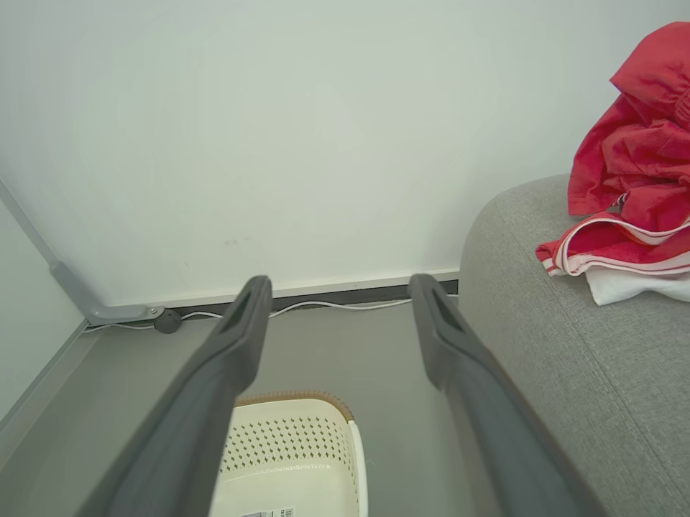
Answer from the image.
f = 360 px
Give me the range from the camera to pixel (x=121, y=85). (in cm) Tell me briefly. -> Looking through the camera, pixel (x=121, y=85) is about 54.4 cm away.
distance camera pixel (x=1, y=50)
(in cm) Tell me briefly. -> In this image, the depth of pixel (x=1, y=50) is roughly 50.7 cm.
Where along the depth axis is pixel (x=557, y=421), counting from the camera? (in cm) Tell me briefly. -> The distance between the lens and pixel (x=557, y=421) is 26.8 cm.
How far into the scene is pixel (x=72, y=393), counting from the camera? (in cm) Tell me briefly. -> Looking through the camera, pixel (x=72, y=393) is about 69.5 cm away.
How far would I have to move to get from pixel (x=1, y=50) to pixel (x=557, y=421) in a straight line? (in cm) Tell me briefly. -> distance from pixel (x=1, y=50) to pixel (x=557, y=421) is roughly 86.4 cm
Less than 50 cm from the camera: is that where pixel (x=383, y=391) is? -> no
